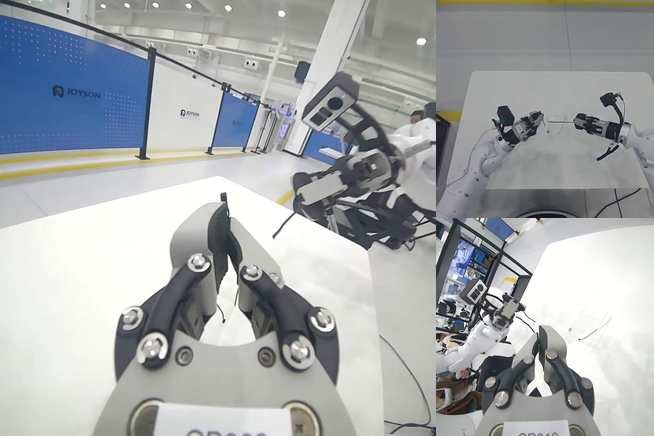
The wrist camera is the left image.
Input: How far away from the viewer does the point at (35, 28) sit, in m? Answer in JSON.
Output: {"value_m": 1.20}
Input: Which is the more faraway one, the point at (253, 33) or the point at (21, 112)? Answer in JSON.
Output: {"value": "point at (253, 33)"}
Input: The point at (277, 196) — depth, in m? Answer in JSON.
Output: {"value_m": 2.37}
